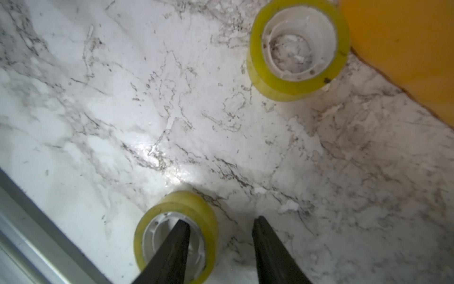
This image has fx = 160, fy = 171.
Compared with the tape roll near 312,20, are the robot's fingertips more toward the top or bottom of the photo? Bottom
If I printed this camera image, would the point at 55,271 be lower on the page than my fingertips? Yep
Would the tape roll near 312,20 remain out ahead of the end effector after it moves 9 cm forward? Nope
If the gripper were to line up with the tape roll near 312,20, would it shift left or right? Right
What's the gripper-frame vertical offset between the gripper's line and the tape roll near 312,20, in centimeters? Up: 10.3 cm
